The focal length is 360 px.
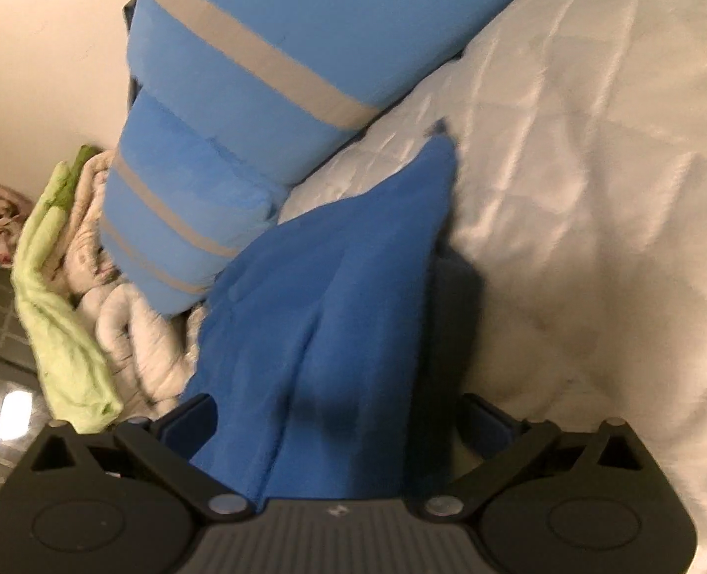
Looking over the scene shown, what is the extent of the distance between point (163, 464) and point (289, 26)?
322 mm

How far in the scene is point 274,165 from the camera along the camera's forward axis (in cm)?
43.4

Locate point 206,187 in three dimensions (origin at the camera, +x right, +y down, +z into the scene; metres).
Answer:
(-0.211, -0.147, 0.489)

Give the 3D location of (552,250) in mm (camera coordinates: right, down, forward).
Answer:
(82, -16, 136)

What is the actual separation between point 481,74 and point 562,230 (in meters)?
0.12

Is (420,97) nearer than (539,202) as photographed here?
No

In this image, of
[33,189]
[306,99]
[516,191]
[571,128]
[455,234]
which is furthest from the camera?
[33,189]

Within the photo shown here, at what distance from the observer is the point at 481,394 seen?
0.14 meters

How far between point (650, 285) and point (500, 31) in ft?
0.58

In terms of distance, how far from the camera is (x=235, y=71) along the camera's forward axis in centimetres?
31.1

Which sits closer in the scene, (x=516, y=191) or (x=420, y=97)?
(x=516, y=191)

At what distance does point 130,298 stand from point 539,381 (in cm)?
94.6

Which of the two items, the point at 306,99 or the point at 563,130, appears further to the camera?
the point at 306,99

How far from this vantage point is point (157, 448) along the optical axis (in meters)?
0.07

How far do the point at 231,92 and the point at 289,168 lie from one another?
0.417 ft

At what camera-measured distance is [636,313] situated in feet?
0.31

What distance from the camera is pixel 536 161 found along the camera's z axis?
15.0 centimetres

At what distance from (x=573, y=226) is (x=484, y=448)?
9.2 cm

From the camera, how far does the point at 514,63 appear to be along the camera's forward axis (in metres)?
0.16

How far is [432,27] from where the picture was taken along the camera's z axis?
0.23m

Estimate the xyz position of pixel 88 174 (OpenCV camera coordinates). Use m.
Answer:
(-0.797, -0.358, 0.867)

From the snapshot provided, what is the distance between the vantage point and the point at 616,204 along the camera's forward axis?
0.352ft

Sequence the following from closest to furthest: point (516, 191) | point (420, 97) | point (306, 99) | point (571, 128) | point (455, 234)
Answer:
point (571, 128) < point (516, 191) < point (455, 234) < point (420, 97) < point (306, 99)
